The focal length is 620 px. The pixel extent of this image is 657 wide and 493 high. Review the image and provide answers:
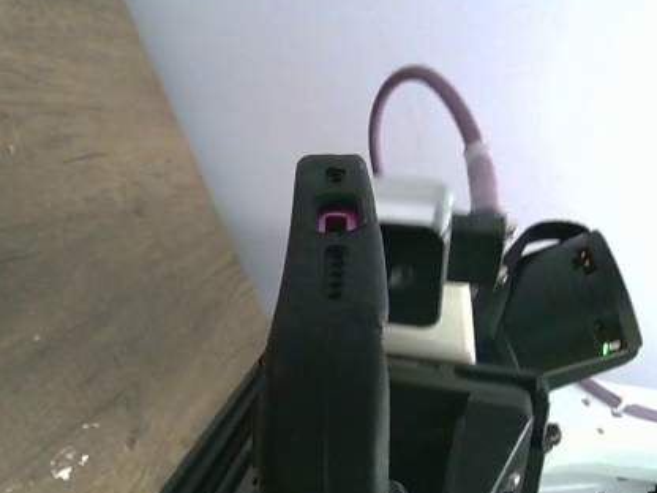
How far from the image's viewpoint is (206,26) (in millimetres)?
728

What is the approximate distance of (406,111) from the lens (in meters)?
0.710

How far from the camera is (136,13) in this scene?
73.8cm

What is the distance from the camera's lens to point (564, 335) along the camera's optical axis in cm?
25.9

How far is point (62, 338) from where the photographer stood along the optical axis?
0.409 m

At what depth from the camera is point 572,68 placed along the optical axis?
2.184ft

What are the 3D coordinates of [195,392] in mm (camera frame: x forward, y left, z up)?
(539, 118, -130)

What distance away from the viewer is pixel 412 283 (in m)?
0.188

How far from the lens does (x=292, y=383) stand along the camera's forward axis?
6.5 centimetres

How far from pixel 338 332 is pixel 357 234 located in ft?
0.079

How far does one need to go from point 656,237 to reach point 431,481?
606 mm

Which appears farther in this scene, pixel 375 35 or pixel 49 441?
pixel 375 35

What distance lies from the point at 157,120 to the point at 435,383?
0.535 m

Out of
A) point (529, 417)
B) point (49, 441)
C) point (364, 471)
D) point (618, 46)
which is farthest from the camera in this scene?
point (618, 46)

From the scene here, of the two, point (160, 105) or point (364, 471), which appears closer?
point (364, 471)

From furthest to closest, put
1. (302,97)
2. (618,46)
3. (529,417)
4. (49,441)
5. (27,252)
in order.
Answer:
(302,97)
(618,46)
(27,252)
(49,441)
(529,417)

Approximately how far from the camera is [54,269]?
0.427 m

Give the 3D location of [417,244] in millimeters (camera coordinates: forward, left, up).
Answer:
(179, -26, 0)

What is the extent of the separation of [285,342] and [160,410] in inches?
17.70

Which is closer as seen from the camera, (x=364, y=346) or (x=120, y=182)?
(x=364, y=346)

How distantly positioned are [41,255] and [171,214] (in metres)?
0.199

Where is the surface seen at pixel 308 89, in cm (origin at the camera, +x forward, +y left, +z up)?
(72.2, 2.3, 17.8)

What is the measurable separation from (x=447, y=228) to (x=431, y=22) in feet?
1.852
